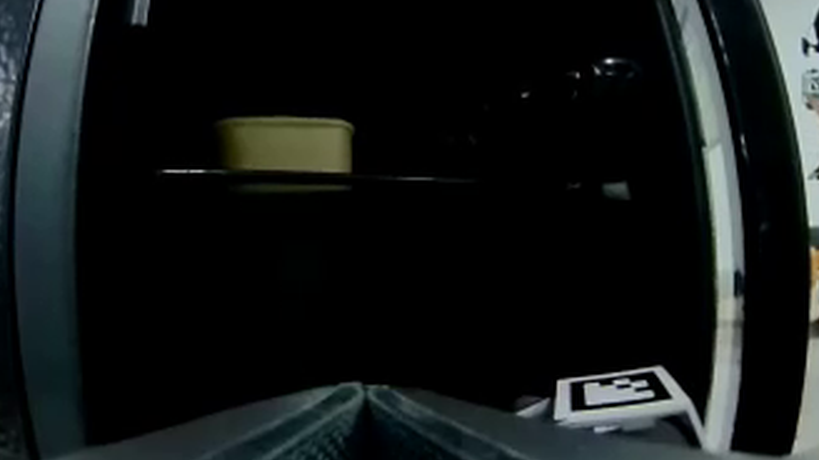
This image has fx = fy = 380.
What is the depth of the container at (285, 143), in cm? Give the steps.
Real span ≈ 8.9 cm
Opposite edges: (220, 145), (350, 145)
Apparent span = 350 - 220 = 130 px
Depth = focal length × real span / apparent span = 380 × 8.9 / 130 = 26.0 cm
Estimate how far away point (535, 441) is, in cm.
6.5
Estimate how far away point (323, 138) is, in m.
0.255
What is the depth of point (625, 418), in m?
0.141
